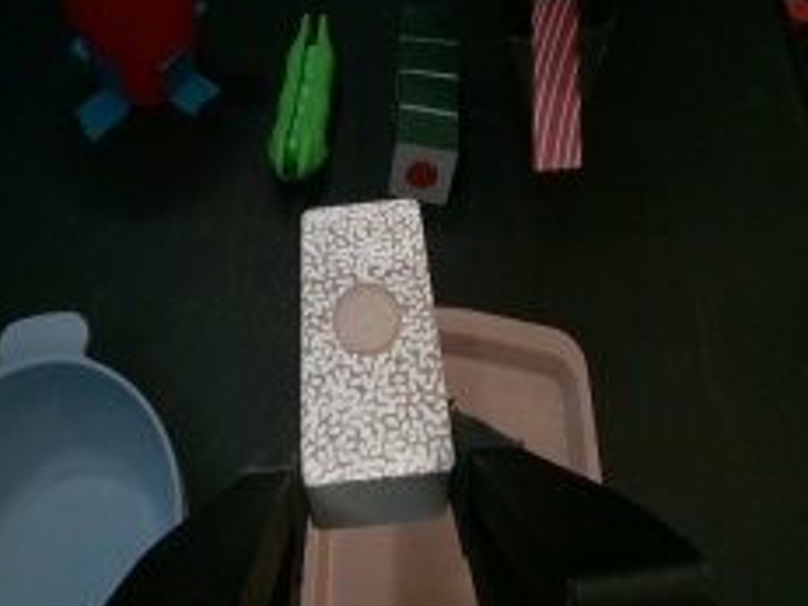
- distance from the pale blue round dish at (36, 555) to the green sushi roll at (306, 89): 10 inches
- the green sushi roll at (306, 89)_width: 1 inch
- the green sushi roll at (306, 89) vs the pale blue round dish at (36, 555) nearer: the pale blue round dish
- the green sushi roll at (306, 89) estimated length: 4 inches
